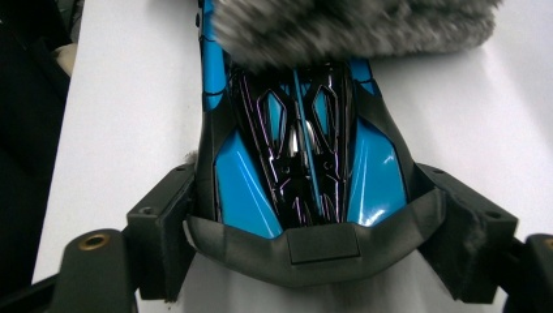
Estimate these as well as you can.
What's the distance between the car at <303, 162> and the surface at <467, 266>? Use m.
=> 0.043 m.
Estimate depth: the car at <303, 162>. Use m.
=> 0.075 m.
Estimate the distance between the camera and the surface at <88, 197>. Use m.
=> 0.105 m.
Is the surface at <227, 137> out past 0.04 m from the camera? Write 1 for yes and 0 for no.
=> 1
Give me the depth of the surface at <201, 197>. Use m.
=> 0.073 m.
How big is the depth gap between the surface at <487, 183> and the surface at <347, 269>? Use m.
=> 0.050 m.
